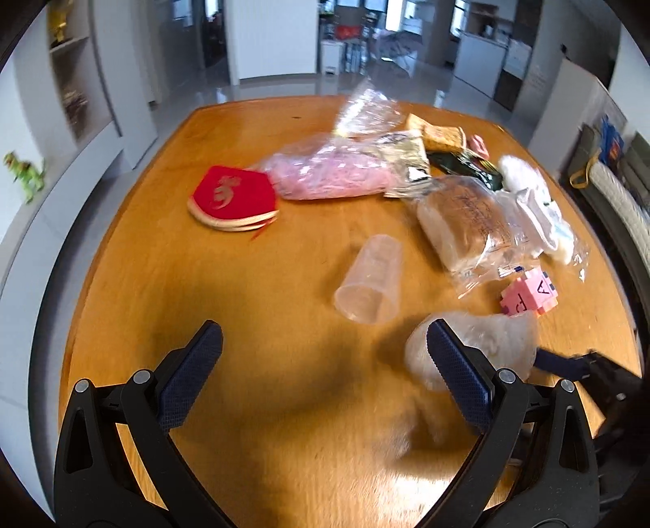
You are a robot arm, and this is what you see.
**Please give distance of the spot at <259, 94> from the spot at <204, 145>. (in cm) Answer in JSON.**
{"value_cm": 184.9}

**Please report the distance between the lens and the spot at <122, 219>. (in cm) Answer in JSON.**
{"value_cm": 22.3}

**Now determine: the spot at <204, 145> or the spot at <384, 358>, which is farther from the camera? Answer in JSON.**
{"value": "spot at <204, 145>"}

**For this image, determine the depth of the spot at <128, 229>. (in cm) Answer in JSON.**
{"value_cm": 21.4}

